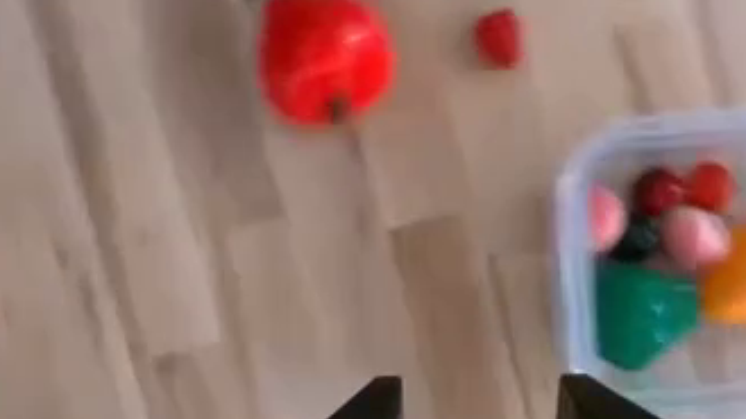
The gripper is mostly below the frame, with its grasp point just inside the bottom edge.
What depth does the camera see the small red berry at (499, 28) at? 0.340 m
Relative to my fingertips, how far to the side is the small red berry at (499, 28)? right 0.025 m
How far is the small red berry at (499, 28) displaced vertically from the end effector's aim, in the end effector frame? up 0.045 m
